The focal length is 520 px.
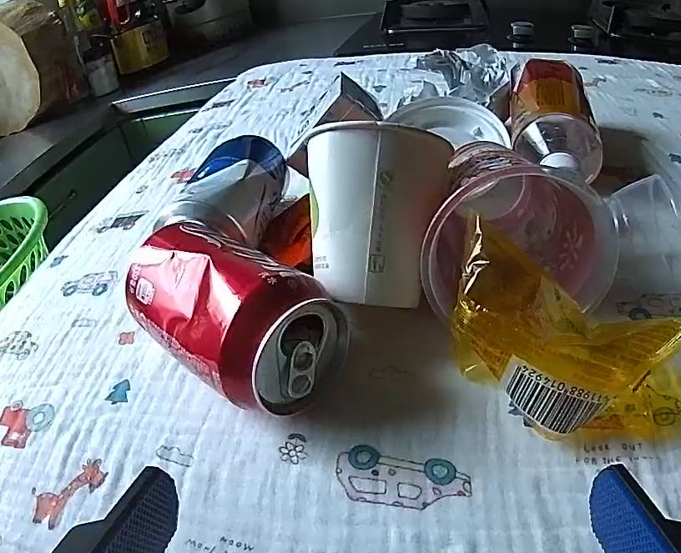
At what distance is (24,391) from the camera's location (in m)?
0.276

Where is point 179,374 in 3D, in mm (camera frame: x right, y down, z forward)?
(-88, 51, 266)

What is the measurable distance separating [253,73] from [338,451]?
669 millimetres

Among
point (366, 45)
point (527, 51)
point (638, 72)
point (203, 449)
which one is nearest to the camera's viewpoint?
point (203, 449)

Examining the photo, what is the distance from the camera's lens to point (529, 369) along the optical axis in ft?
0.591

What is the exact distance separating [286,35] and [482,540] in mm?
1124

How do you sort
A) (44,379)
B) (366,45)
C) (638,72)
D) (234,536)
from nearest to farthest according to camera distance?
(234,536) < (44,379) < (638,72) < (366,45)

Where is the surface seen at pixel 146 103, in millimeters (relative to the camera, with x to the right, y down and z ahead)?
(-371, -335, 894)

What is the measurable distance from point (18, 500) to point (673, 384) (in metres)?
0.333

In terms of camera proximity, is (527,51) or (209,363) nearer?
(209,363)

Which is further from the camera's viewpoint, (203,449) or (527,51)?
(527,51)

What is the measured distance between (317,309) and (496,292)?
0.073 meters

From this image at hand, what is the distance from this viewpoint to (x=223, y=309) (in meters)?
0.205

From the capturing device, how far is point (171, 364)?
0.897 feet

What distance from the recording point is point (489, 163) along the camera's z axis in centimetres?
23.8

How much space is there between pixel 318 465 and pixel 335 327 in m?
0.062

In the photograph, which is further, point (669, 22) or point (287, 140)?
point (669, 22)

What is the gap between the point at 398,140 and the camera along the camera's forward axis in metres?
0.230

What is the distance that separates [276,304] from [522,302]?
96 mm

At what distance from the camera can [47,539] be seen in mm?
192

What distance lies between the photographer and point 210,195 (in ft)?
0.945

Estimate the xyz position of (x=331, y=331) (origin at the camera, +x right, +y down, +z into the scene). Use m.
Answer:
(-0.004, 0.024, 0.227)

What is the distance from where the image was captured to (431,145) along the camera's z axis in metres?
0.236
